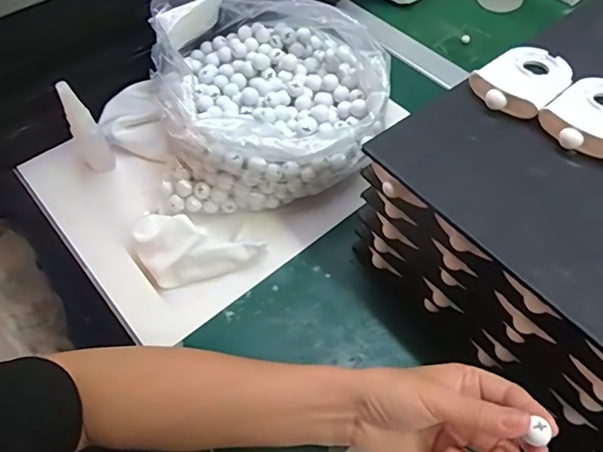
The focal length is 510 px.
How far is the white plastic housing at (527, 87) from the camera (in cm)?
40.0
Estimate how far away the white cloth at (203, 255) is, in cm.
47.4
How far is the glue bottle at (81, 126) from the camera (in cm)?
51.0
